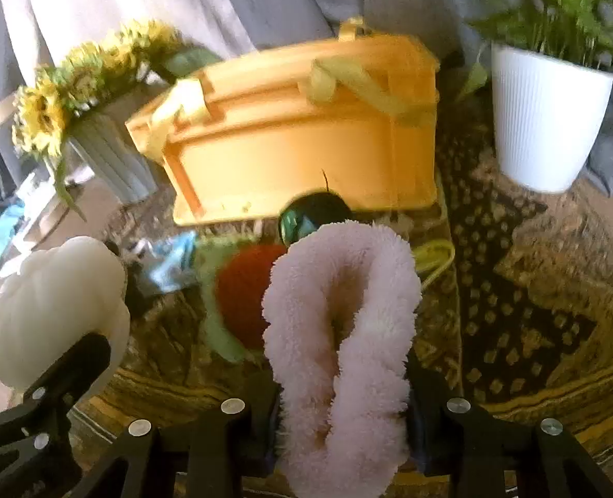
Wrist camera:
Depth reading at the spot at (x=96, y=183) in millimetres? Leave out the unit.
593
Depth reading at the spot at (x=168, y=83) in millimetres? Leave out the unit.
422
Depth reading at the spot at (x=247, y=458) in millimetres? Leave out the unit.
63
Depth reading at the spot at (x=321, y=358) in millimetres? Leave out the unit.
88
Depth reading at the spot at (x=397, y=292) in millimetres? Leave out the unit.
92
Depth reading at the spot at (x=356, y=203) in millimetres? Leave out the unit.
300
Estimate the distance that separates the spot at (x=397, y=292) and the spot at (x=382, y=110). Answer in millimetres. Leave out the unit.
175
